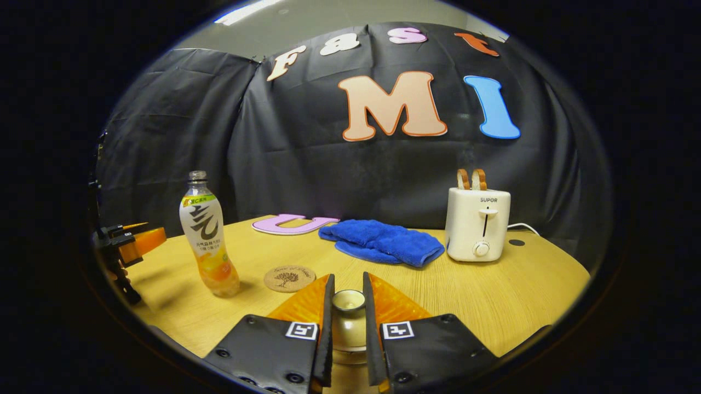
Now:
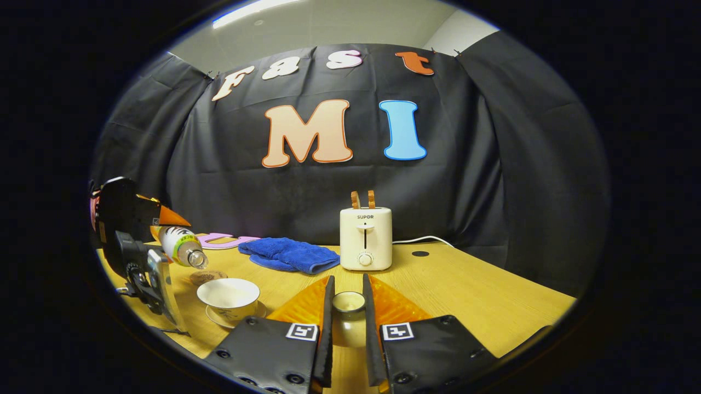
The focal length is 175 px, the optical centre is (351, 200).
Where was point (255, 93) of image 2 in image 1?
[318, 68]
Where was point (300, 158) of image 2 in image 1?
[388, 131]
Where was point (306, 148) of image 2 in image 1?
[394, 119]
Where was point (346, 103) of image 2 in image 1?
[429, 75]
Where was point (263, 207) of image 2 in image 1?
[344, 186]
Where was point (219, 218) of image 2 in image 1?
[289, 198]
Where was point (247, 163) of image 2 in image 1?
[322, 138]
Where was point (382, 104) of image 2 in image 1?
[466, 78]
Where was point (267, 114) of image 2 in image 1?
[341, 85]
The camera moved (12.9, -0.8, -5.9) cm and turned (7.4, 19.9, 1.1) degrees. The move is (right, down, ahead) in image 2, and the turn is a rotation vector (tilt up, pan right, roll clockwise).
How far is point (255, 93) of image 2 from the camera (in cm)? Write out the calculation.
Same point in image 1: (318, 68)
Lens distortion: too large to triangulate
Depth by eye ≈ 69.1 cm
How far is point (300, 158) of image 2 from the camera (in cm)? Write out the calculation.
Same point in image 1: (388, 131)
Lens distortion: too large to triangulate
Depth by eye ≈ 68.5 cm
